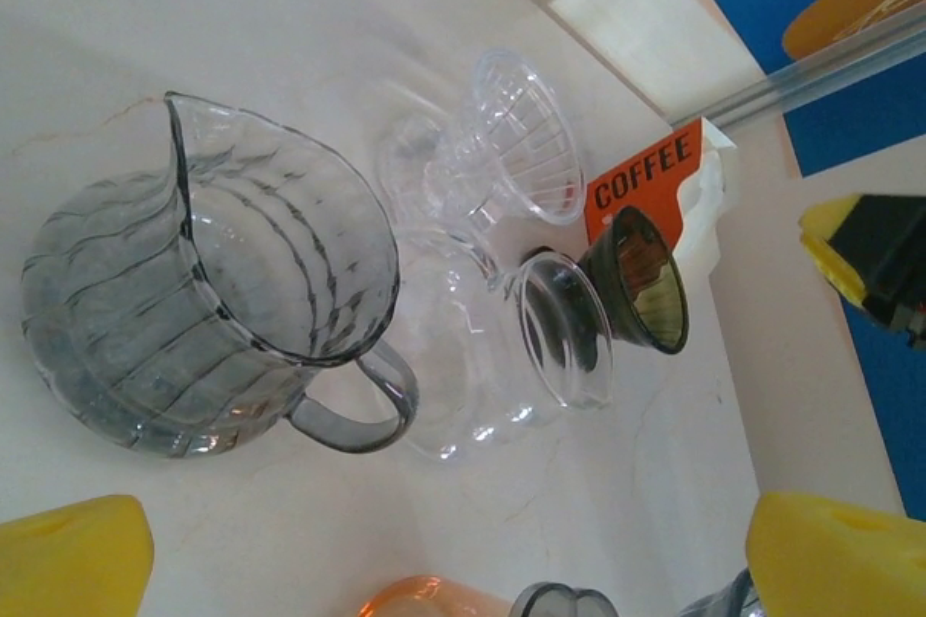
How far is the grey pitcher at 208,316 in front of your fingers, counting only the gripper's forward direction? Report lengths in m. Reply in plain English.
Measured along the approach axis, the fingertips are short of the grey pitcher at 208,316 by 0.072 m.
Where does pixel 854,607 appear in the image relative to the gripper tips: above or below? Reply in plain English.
Pixel 854,607 appears below the gripper tips in the image.
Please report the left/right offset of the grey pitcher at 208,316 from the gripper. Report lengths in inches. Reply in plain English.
The side-to-side move that centers the gripper on the grey pitcher at 208,316 is 2.5 in left.
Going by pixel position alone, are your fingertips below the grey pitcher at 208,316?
Yes.
